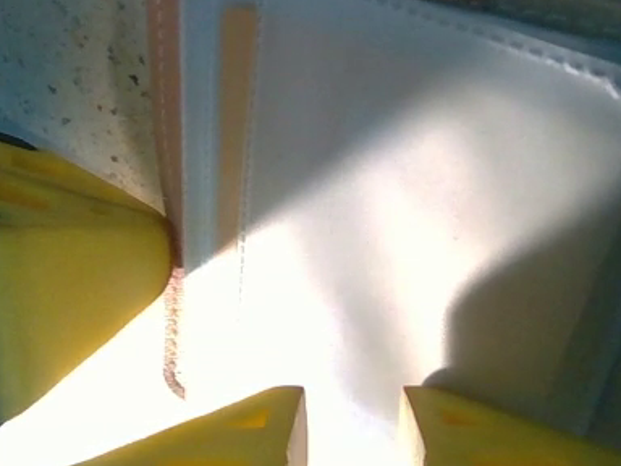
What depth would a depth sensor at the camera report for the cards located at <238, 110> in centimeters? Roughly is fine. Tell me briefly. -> Looks like 10cm.
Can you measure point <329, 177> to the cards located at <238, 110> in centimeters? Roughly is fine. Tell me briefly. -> 2cm or so.
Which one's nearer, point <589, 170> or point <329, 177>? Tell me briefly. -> Closer: point <589, 170>
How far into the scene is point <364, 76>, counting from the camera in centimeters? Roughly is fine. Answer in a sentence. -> It's roughly 8cm from the lens.
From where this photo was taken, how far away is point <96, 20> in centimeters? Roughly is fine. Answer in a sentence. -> The camera is 12cm from point <96, 20>.
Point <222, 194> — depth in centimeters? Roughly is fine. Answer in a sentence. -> Its depth is about 11cm.
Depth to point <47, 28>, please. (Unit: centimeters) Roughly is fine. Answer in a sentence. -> That's 14cm.
